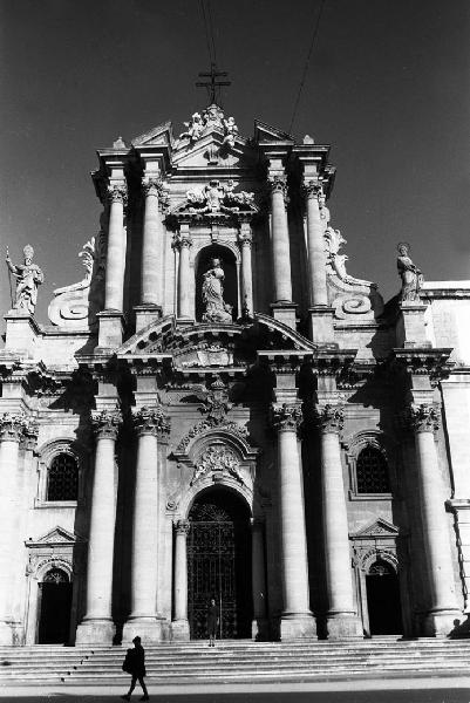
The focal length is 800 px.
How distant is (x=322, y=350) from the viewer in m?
22.4

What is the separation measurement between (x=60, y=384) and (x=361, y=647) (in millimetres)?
11059

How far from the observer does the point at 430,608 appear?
68.0 ft

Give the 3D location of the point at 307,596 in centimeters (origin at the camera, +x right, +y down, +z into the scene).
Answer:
(188, 636, 2075)

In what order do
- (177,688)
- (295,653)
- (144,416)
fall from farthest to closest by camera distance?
(144,416) > (295,653) > (177,688)

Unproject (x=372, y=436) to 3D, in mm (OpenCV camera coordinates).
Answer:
(3995, 2476, 23328)

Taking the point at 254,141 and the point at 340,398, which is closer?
the point at 340,398

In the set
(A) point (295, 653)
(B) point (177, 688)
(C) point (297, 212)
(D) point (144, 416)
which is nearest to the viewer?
(B) point (177, 688)

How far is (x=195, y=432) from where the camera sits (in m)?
23.2

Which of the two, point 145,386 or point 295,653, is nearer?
point 295,653

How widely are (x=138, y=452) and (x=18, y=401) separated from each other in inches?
151

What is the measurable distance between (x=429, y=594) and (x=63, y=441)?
36.1 feet

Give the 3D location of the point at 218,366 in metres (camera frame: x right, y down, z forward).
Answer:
(-0.48, 0.43, 23.45)

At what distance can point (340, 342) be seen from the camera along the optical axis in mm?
24281

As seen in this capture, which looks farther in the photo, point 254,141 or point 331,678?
point 254,141

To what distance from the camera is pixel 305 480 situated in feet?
74.5

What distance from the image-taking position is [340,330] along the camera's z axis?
24.5m

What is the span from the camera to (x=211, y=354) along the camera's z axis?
2366 centimetres

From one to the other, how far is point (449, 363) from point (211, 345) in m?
6.89

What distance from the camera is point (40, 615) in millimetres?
21906

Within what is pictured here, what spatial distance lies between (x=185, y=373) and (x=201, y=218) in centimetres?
565

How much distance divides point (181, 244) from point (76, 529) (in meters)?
9.44

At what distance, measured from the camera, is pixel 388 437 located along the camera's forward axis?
23.2 metres
